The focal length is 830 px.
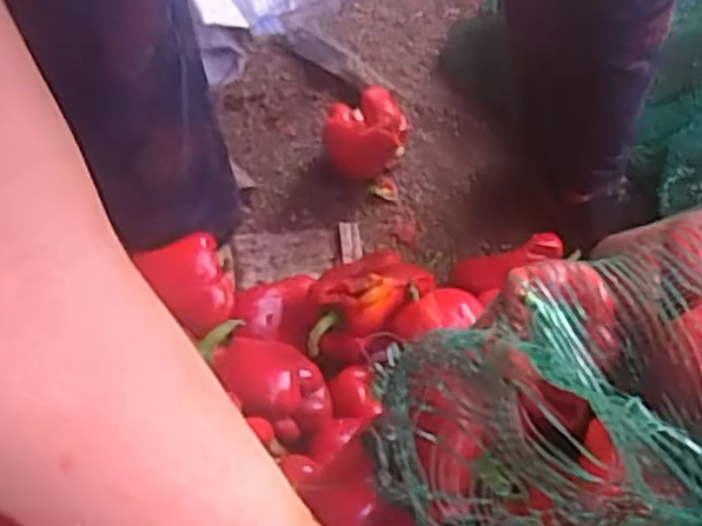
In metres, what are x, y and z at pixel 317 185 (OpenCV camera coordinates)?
(-0.034, -0.088, 1.020)

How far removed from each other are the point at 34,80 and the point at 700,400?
11.80 inches

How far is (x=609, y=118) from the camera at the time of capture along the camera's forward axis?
0.774m

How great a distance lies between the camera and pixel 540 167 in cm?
95.4

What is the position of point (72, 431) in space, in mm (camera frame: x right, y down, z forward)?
(-82, 52, 259)

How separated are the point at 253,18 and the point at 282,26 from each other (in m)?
0.026

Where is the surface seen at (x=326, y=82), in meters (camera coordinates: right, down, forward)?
(-0.023, -0.225, 1.110)

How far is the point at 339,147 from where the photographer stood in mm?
957

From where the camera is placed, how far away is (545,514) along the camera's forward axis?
355 millimetres

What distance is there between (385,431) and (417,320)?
258 mm

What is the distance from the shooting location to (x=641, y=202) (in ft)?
2.878

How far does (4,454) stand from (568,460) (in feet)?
0.738

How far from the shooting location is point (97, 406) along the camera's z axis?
0.263m

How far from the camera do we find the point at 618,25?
28.01 inches

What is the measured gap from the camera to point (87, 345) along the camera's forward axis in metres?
0.266

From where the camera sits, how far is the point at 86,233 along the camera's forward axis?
0.280m

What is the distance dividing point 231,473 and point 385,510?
0.223 m
